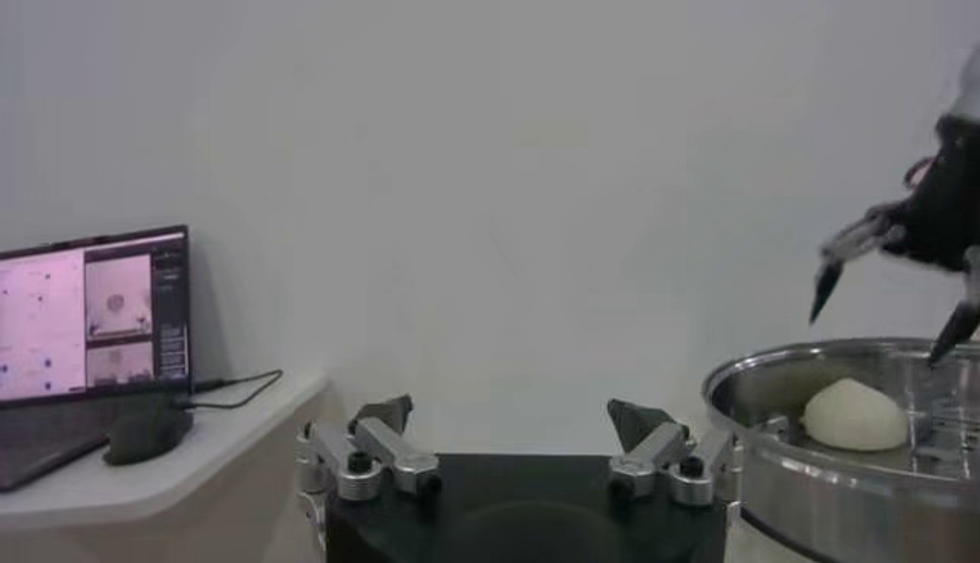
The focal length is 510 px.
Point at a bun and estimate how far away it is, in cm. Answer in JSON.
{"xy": [853, 415], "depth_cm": 46.3}
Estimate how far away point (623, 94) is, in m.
0.67
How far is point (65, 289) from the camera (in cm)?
74.9
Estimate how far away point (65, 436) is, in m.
0.57
